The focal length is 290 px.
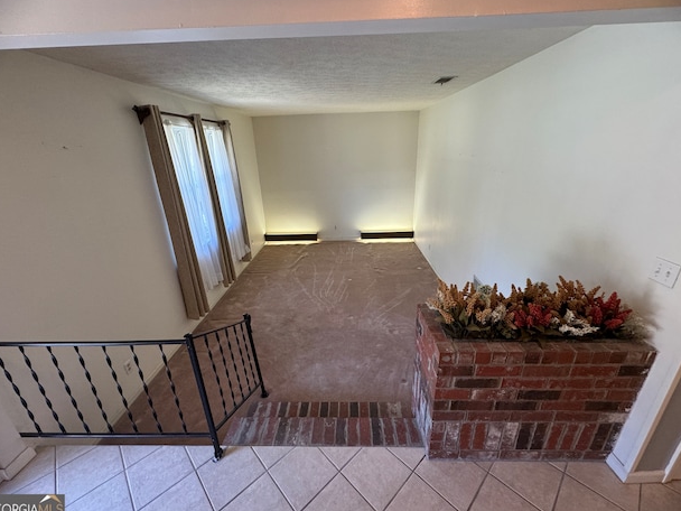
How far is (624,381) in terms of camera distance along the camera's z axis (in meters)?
1.30

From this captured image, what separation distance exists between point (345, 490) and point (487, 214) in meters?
2.60

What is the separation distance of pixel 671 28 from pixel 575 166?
69 cm

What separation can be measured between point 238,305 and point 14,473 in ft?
8.92

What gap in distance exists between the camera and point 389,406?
94.8 inches

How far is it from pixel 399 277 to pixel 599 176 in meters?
3.45

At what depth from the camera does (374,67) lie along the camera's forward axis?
7.75ft

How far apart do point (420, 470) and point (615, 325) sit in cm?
111

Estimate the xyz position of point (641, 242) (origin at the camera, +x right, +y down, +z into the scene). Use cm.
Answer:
(137, -6, 131)

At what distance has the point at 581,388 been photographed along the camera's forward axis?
132 cm

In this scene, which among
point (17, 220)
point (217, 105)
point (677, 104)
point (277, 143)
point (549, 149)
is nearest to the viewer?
point (677, 104)

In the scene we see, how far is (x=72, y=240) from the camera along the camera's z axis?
200 centimetres

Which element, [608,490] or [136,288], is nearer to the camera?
[608,490]

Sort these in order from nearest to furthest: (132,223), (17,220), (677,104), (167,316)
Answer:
(677,104), (17,220), (132,223), (167,316)

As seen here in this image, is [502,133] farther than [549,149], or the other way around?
[502,133]

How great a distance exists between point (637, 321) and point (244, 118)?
6109mm

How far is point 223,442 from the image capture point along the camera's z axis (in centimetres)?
206

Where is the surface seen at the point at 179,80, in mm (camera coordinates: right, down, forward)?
(-1458, -1594, 2633)

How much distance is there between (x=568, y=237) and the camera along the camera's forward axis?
1805mm

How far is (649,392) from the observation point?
1.27 metres

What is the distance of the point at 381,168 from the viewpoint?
621 cm

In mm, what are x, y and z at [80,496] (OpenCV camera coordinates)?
(-1230, 1139, 1400)

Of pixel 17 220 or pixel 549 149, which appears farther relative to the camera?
pixel 549 149
